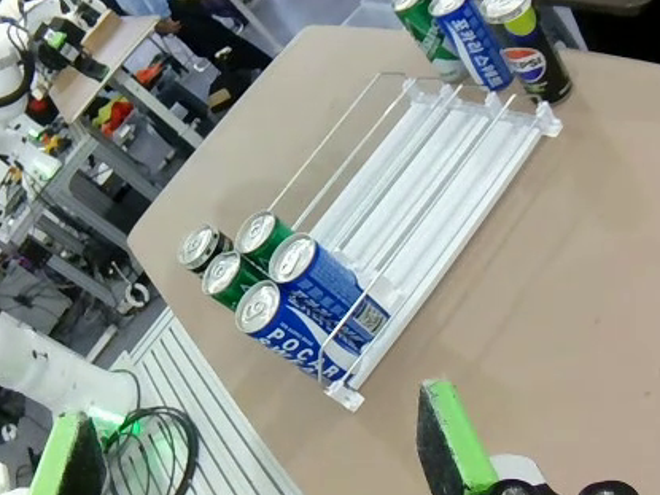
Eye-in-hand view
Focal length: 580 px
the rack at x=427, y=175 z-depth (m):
0.676
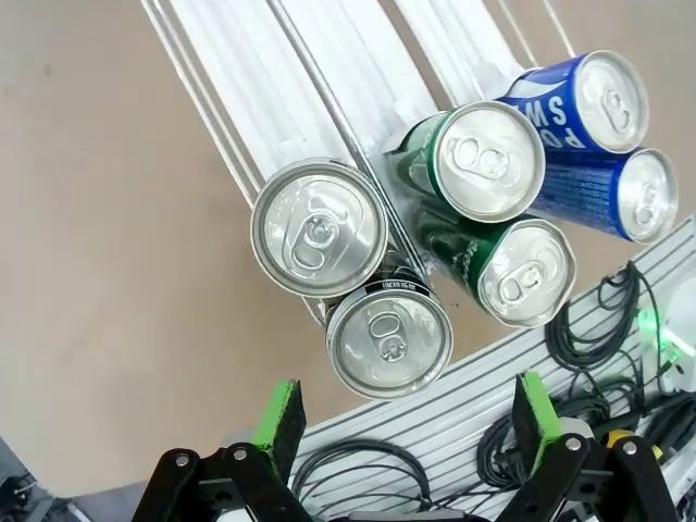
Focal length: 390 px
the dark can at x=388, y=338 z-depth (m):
0.164
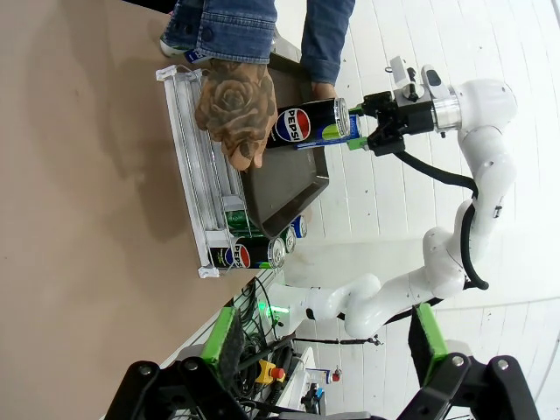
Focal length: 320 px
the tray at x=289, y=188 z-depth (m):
0.602
